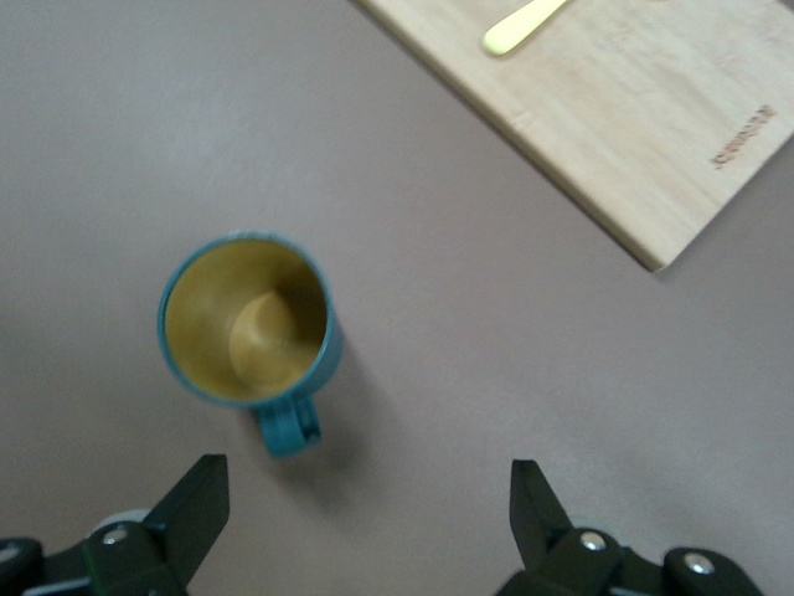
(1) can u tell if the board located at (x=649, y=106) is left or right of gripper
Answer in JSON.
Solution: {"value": "right"}
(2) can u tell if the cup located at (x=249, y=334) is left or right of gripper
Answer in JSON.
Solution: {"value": "left"}
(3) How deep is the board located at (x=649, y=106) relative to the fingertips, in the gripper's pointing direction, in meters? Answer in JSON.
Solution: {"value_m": 0.205}
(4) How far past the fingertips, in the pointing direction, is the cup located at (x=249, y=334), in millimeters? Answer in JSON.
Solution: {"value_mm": 156}
